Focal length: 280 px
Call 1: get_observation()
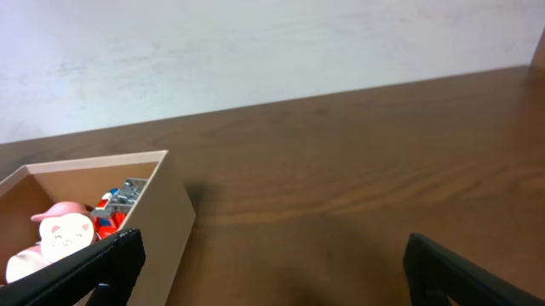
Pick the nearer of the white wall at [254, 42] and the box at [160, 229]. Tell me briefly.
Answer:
The box, by the look of it.
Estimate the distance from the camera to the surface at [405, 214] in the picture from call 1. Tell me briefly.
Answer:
31.1 cm from the camera.
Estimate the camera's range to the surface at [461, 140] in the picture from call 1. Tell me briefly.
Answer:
Roughly 40.7 cm.
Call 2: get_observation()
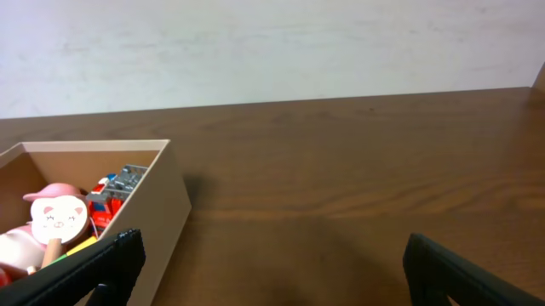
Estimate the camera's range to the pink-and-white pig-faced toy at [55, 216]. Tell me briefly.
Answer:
28.6 cm from the camera.
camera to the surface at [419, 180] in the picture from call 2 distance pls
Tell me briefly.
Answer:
Estimated at 36.9 cm.
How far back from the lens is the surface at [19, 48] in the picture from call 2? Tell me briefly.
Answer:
Close to 55.3 cm.
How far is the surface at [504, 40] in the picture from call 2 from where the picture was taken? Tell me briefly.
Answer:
Looks like 54.8 cm.
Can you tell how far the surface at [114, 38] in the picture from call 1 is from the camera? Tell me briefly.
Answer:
Roughly 53.4 cm from the viewpoint.
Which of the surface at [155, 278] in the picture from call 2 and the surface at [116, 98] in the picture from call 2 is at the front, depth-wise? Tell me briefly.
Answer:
The surface at [155, 278] in the picture from call 2.
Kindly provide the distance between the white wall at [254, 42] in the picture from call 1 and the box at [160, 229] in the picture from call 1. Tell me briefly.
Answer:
Straight line: 41.2 cm.
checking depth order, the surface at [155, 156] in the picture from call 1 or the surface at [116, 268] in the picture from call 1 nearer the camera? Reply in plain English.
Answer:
Going with the surface at [116, 268] in the picture from call 1.
